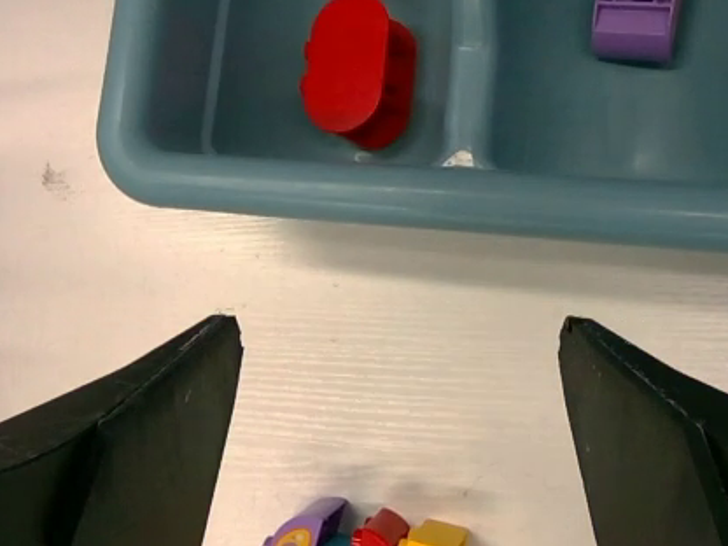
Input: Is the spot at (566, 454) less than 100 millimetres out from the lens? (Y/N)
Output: N.
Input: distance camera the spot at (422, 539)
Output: 286 millimetres.
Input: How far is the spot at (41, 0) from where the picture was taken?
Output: 391 millimetres.
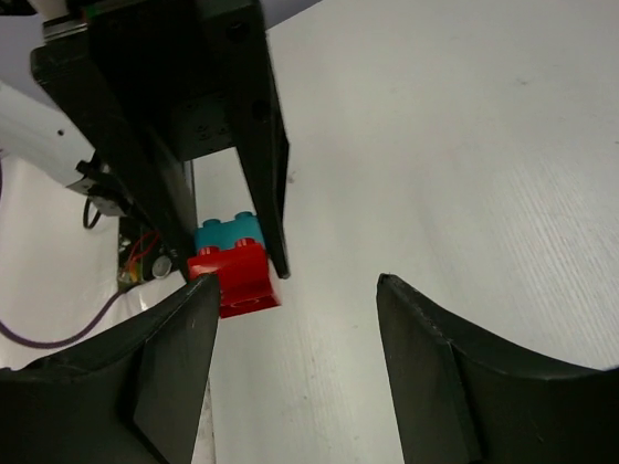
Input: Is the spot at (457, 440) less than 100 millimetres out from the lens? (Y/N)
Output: Y.
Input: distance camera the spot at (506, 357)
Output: 76 millimetres.
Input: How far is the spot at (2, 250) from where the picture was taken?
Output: 714 millimetres.
